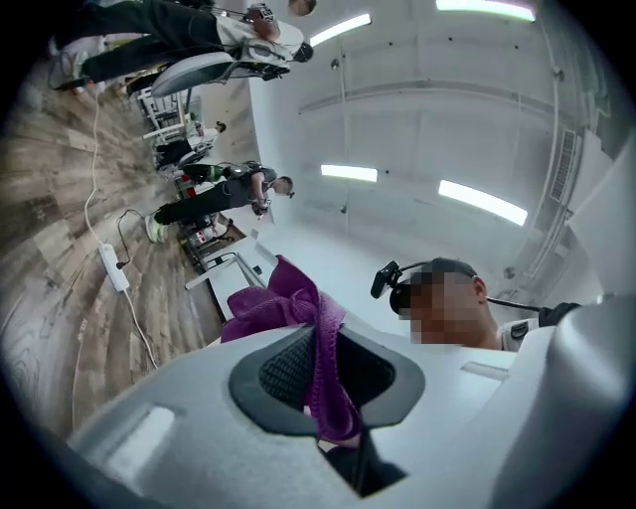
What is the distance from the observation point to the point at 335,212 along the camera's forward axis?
11.633 ft

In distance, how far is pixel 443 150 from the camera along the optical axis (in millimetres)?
1672

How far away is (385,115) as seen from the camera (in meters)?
2.005

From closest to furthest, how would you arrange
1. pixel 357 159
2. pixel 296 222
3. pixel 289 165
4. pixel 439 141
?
pixel 439 141 → pixel 357 159 → pixel 289 165 → pixel 296 222

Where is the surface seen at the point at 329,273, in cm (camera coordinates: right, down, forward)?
(14.5, 39.9, 254.2)

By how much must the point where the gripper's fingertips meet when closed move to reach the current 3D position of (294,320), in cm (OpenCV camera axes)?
(-2.9, 0.2, 0.2)

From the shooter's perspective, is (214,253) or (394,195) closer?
(394,195)

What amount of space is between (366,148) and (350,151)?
37.0cm

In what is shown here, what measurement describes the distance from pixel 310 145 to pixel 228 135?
140.10 inches

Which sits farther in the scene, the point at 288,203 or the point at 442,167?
the point at 288,203

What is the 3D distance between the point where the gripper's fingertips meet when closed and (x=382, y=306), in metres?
2.153

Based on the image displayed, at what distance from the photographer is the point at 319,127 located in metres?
2.902

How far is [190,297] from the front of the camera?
1316 millimetres

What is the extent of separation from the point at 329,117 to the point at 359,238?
2.787 meters

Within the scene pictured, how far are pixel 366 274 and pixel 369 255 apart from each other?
520 millimetres

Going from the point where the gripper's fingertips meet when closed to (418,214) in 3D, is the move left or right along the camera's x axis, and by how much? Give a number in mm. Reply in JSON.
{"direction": "right", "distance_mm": 1725}

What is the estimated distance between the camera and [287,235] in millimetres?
3661

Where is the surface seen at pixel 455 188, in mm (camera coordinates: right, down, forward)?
(1717, -794, 1458)

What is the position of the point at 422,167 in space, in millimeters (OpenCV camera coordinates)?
(1676, -1369, 2018)

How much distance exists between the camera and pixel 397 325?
169.9 cm

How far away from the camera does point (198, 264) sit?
240.4 centimetres

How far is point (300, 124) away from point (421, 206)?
11.215 ft

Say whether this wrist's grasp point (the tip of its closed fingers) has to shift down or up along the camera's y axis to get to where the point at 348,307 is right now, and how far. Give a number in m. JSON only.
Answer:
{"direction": "down", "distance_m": 0.740}

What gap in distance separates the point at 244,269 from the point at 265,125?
321.6 cm

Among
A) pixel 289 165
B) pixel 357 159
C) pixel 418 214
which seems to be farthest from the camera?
pixel 289 165

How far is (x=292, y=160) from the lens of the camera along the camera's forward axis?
3.485 metres
